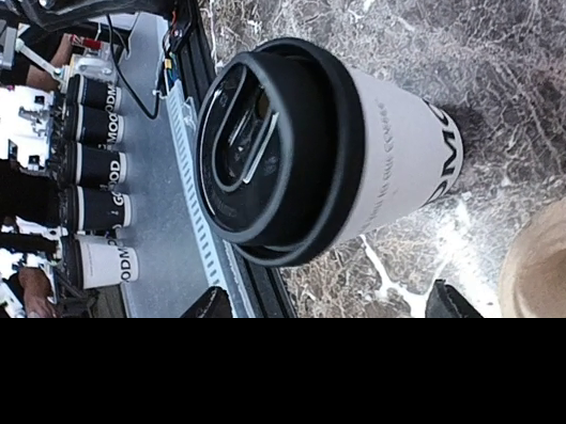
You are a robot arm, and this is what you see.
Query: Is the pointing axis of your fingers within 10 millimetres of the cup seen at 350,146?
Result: No
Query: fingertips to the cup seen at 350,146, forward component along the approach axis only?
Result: Approximately 32 millimetres
